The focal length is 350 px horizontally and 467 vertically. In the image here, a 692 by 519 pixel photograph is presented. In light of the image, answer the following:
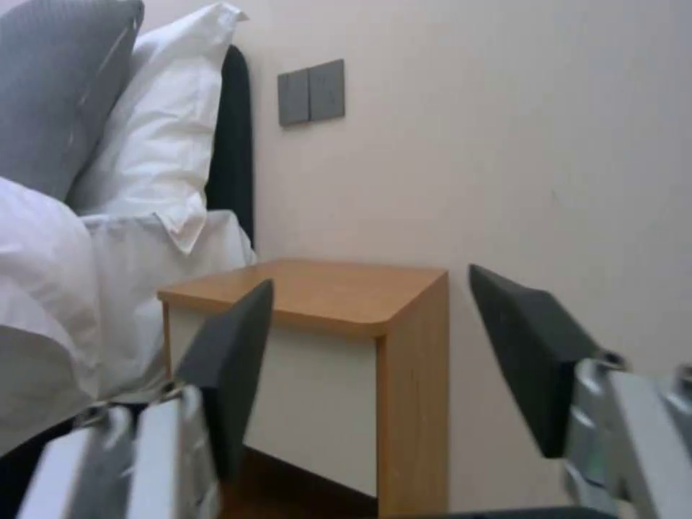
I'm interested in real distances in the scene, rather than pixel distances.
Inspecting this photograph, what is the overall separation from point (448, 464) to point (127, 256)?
663 millimetres

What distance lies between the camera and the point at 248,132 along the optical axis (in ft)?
2.764

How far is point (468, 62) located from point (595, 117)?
0.209m

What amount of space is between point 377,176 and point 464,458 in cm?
45.1

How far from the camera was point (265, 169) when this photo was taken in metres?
0.846

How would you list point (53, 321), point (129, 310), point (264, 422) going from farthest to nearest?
point (129, 310) > point (264, 422) > point (53, 321)

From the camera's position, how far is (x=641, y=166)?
1.695 feet

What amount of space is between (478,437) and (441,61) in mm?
532

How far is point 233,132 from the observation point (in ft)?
2.701

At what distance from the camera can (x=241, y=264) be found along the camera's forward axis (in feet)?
2.623

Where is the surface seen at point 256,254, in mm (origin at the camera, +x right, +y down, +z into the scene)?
(-227, -12, 875)

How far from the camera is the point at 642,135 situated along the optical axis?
1.684 ft

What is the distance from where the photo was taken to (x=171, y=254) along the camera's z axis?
2.152 feet

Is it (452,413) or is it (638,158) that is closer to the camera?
(638,158)

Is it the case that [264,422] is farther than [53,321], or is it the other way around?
[264,422]

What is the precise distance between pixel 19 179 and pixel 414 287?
2.052 ft

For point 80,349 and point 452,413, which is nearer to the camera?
point 80,349

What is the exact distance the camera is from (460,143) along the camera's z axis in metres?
0.634

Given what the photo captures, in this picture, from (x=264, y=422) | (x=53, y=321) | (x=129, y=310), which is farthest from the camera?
(x=129, y=310)

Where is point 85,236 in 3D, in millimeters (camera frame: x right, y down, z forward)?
(-368, -26, 487)

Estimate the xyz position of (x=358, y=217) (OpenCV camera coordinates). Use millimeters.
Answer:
(24, -69, 741)

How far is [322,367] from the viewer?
0.417 meters

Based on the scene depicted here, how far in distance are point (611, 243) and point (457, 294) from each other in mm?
246
